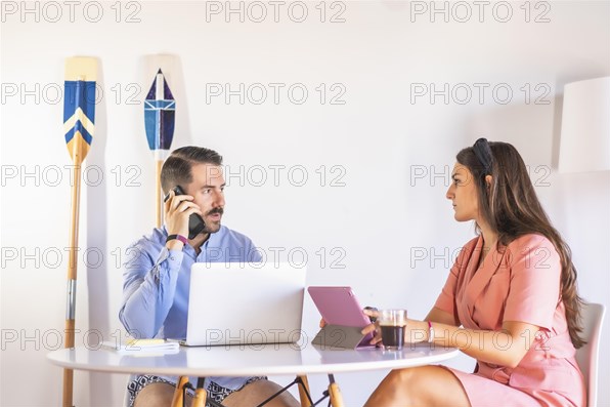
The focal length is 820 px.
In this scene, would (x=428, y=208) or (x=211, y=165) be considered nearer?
(x=211, y=165)

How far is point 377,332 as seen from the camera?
215 centimetres

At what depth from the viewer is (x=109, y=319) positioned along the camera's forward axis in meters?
3.36

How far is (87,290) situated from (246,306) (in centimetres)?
141

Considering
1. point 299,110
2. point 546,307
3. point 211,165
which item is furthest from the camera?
point 299,110

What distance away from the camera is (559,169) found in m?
3.23

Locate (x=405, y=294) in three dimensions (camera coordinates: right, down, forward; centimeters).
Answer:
(42, 38, 342)

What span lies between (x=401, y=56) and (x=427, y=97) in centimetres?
20

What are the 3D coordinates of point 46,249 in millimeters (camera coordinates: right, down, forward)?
(-1056, 188, 3347)

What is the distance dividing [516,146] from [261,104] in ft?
3.55

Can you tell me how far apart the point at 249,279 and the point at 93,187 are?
4.73 ft

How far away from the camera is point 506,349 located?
215cm

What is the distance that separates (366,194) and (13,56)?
1564 mm

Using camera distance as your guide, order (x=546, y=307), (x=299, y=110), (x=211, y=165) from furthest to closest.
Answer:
(x=299, y=110)
(x=211, y=165)
(x=546, y=307)

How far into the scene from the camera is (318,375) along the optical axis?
3392 mm

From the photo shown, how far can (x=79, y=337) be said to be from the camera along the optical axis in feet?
11.0

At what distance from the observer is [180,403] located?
1983mm

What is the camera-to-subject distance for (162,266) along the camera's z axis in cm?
248

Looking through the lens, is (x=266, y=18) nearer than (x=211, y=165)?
No

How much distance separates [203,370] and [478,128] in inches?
81.4

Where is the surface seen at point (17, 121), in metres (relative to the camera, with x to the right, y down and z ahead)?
(-1.18, -0.34, 3.37)

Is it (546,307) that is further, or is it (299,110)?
(299,110)

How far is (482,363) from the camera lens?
2351 millimetres
